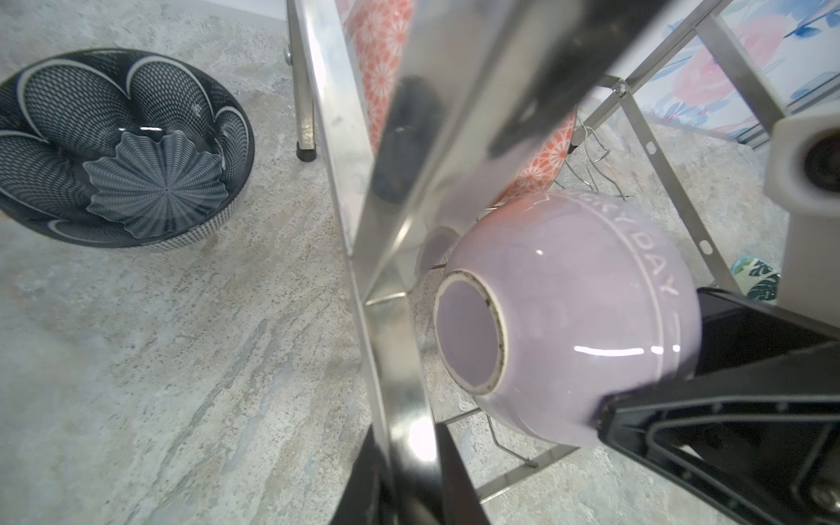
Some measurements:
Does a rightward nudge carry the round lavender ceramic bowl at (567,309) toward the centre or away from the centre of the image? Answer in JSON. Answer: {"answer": "away from the centre"}
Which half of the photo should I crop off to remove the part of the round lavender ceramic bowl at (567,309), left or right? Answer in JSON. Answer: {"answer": "right"}
